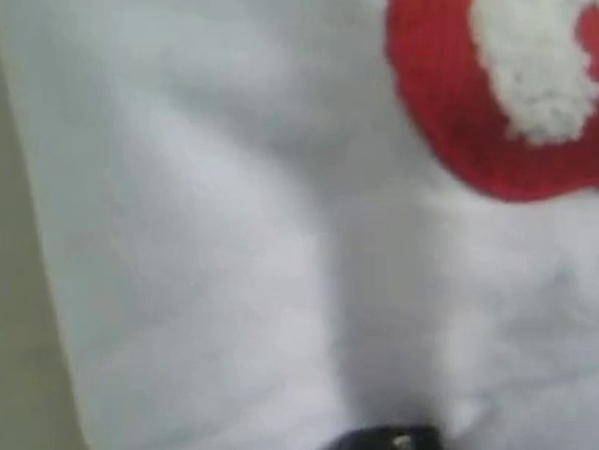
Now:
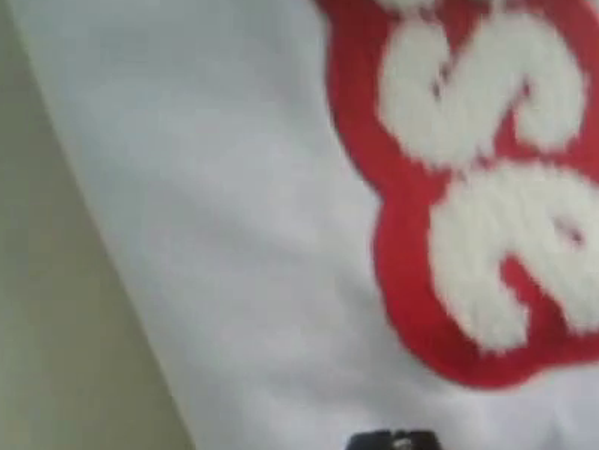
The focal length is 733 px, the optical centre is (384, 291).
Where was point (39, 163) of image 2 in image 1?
out of view
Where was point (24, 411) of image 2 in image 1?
out of view
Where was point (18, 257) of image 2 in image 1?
out of view
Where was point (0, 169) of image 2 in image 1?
out of view
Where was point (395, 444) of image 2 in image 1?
on the gripper
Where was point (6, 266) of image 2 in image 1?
out of view
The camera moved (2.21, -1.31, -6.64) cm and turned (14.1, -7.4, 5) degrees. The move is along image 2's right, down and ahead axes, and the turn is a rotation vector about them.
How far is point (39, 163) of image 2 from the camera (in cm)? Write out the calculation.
Match in image 1: out of view, so can't triangulate
Depth ≈ 17.6 cm
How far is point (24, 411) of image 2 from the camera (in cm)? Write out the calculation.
Match in image 1: out of view, so can't triangulate
Depth ≈ 16.9 cm
